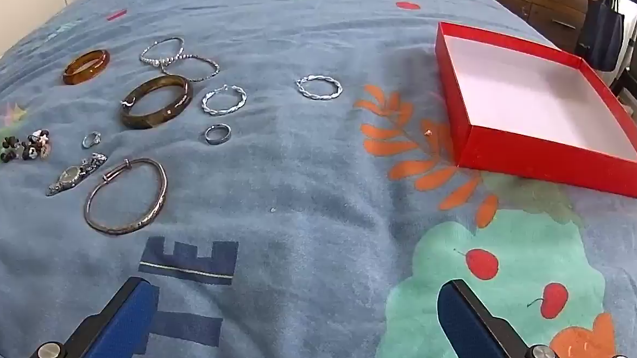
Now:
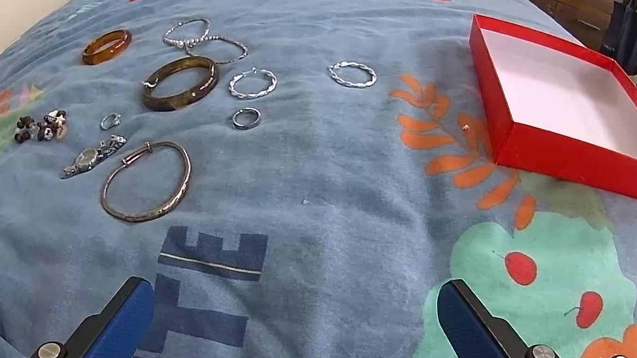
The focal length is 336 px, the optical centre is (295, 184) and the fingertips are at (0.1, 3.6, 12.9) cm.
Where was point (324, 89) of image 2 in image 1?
[291, 102]
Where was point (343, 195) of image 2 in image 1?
[308, 202]
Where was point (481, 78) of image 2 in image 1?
[445, 84]
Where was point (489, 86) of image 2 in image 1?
[451, 92]
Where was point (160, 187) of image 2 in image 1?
[139, 201]
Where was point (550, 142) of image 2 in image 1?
[513, 143]
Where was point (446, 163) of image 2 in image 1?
[408, 168]
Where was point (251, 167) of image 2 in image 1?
[222, 179]
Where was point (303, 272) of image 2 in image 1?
[271, 275]
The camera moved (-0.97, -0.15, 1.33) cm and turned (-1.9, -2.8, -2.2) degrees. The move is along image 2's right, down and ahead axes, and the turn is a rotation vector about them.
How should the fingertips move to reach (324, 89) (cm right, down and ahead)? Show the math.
In image 1: (291, 102)
Lens distortion: small
Corrected for the turn = (291, 102) rotated by (1.9, 2.8, 2.2) degrees = (311, 90)
Shift in x = 311 - 324 = -13 px
Pixels from centre = 311 - 295 = 16 px
Depth = (focal length × move right - pixels from centre × move ahead) / shift = (336 × (-0.97) - 16 × 1.33) / (-13) = (-325.92 - 21.28) / (-13) = -347.2 / (-13) = 26.7 cm
Right of the camera ≈ 2.3 cm
Down from the camera ≈ -7.8 cm
From the fingertips = (right, down, depth) - fingertips = (2.3, -7.8, 26.7) - (0.1, 3.6, 12.9) = (2.2, -11.4, 13.8) cm
Would closing now pinch that exact spot? no
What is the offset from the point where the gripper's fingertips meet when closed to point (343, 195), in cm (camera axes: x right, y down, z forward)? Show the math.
In image 1: (308, 202)
Lens distortion: small
Corrected for the turn = (308, 202) rotated by (1.9, 2.8, 2.2) degrees = (324, 192)
Shift in x = 324 - 343 = -19 px
Pixels from centre = 324 - 295 = 29 px
Depth = (focal length × move right - pixels from centre × move ahead) / shift = (336 × (-0.97) - 29 × 1.33) / (-19) = (-325.92 - 38.57) / (-19) = -364.49 / (-19) = 19.2 cm
Right of the camera = (x - centre x) × depth / focal length = (343 - 295) × 19.2 / 336 = 2.7 cm
Down from the camera = (y - centre y) × depth / focal length = (195 - 184) × 19.2 / 336 = 0.6 cm
From the fingertips = (right, down, depth) - fingertips = (2.7, 0.6, 19.2) - (0.1, 3.6, 12.9) = (2.6, -3.0, 6.3) cm
Would closing now pinch that exact spot? no
